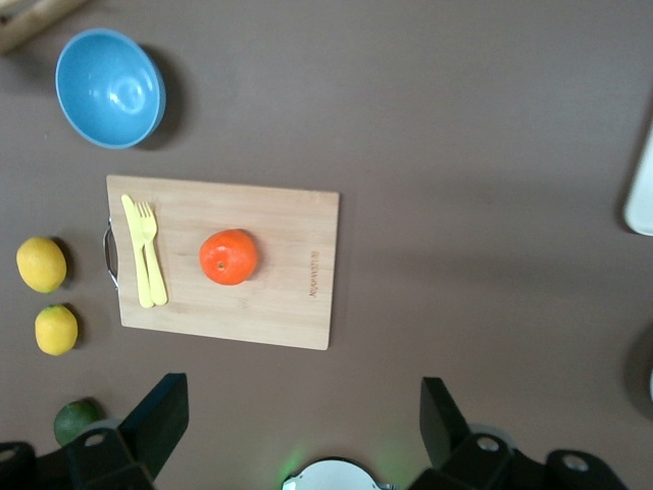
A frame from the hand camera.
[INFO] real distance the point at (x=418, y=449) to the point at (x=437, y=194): 42.1 cm
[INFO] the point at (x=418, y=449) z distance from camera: 64.9 cm
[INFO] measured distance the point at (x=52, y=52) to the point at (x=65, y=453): 61.9 cm
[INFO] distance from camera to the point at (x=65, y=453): 10.1 cm
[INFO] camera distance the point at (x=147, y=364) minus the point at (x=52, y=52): 12.4 cm
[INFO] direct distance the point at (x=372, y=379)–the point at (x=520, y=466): 53.9 cm
